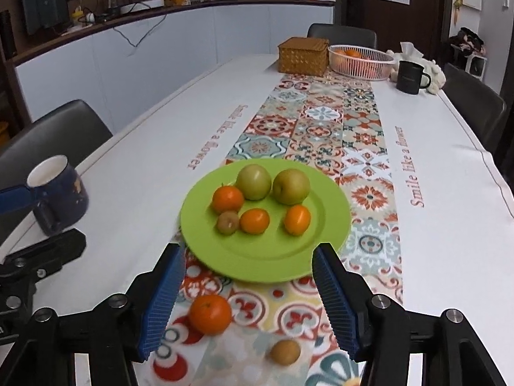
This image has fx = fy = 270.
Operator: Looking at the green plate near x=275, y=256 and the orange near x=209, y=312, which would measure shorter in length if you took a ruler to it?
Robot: orange
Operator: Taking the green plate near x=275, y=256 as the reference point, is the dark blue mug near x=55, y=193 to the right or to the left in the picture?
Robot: left
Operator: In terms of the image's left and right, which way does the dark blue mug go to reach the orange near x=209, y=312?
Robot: right
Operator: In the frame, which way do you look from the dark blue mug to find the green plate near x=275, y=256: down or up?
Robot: down
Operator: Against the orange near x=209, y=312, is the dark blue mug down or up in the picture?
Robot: up
